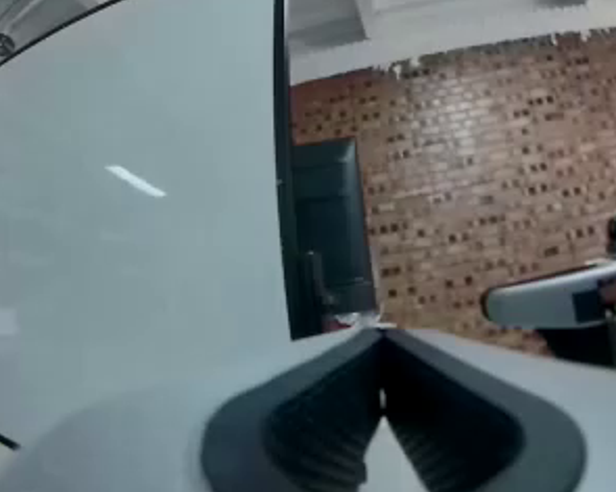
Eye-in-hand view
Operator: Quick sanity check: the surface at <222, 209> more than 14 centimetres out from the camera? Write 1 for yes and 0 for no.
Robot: 1
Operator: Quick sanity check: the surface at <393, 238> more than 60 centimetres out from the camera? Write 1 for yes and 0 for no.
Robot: 1
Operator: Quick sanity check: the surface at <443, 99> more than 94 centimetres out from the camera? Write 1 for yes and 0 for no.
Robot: 1
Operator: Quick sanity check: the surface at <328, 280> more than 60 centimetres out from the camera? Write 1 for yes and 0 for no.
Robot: 1
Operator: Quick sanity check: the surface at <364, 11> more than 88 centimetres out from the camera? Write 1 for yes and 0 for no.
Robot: 1
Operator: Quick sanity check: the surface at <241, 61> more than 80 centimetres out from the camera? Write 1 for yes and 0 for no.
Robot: 0
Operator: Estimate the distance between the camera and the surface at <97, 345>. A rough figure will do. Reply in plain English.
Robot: It's about 38 centimetres away.
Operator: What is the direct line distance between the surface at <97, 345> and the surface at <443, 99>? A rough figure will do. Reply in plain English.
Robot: Around 170 centimetres.
